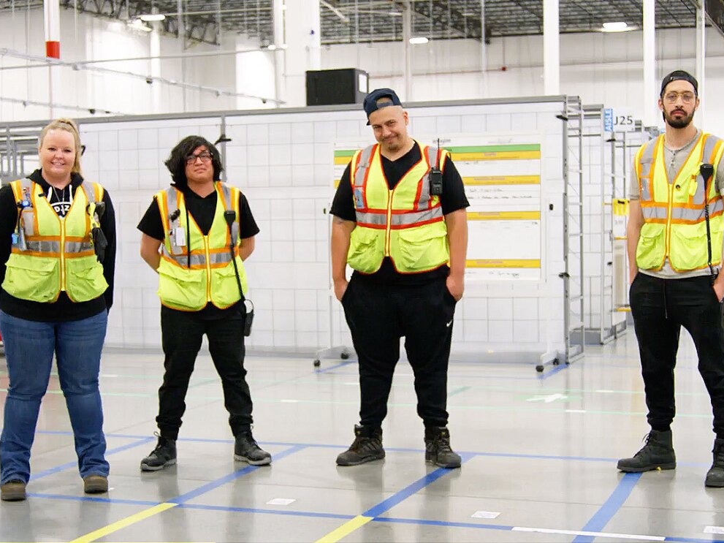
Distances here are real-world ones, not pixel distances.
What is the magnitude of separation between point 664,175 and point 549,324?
15.4 feet

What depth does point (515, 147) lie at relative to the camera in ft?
29.4

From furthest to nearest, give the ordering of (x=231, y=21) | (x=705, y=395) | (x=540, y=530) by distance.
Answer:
(x=231, y=21)
(x=705, y=395)
(x=540, y=530)

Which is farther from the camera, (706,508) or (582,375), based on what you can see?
(582,375)

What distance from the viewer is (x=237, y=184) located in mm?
10208

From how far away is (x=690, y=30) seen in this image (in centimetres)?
2982

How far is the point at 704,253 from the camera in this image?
4.61 m

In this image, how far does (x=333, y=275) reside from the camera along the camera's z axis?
17.0 ft

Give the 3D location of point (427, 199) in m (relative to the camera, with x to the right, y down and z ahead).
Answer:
(0.30, -0.33, 4.94)

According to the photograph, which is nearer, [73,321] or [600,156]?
[73,321]

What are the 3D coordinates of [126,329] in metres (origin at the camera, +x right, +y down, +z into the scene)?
(-2.33, 0.57, 10.63)

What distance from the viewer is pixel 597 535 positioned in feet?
13.0

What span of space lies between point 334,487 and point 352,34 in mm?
27035

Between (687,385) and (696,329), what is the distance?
335 cm

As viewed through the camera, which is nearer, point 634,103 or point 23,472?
point 23,472

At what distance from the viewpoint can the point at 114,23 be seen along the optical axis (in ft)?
82.9

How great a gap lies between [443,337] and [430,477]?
0.66 m

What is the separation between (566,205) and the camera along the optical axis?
366 inches

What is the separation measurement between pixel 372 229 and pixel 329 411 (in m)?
2.27

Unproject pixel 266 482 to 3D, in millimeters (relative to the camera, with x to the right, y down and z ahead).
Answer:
(-441, 974, 4947)

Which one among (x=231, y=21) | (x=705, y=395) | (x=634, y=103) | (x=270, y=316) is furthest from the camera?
(x=634, y=103)

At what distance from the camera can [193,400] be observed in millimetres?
7497

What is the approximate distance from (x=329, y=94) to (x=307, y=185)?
864mm
